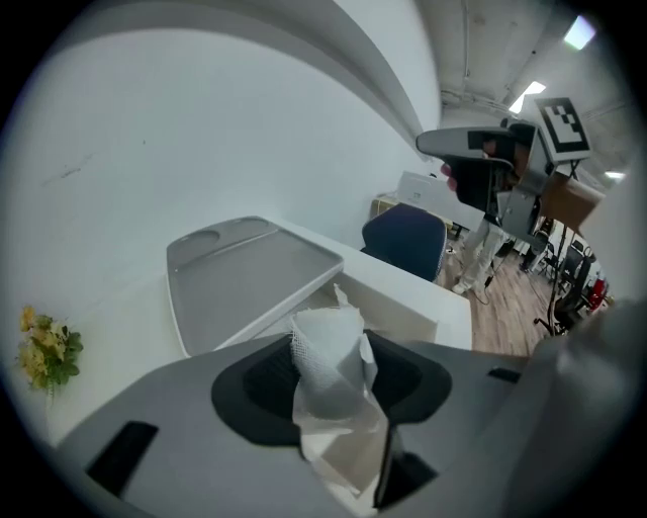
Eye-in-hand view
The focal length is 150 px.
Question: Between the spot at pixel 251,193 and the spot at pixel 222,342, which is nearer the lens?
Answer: The spot at pixel 222,342

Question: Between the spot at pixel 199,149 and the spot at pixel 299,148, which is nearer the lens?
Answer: The spot at pixel 199,149

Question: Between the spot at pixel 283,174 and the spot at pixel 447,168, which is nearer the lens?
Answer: The spot at pixel 447,168

